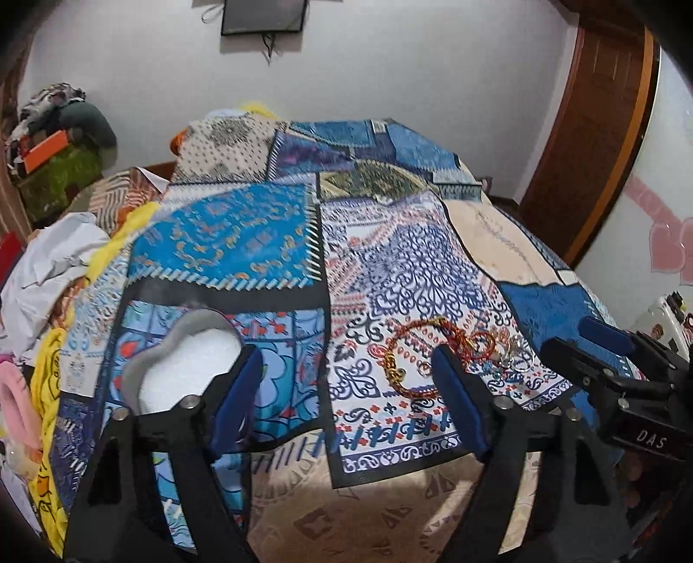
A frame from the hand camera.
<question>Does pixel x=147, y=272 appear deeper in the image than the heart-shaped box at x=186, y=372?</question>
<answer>yep</answer>
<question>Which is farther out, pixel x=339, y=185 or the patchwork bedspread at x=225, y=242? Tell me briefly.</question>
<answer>Farther: pixel x=339, y=185</answer>
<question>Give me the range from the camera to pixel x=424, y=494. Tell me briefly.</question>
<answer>91 mm or so.</answer>
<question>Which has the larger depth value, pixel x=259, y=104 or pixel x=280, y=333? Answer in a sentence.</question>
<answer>That's pixel x=259, y=104.</answer>
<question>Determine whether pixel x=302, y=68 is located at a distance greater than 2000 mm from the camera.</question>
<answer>nope</answer>
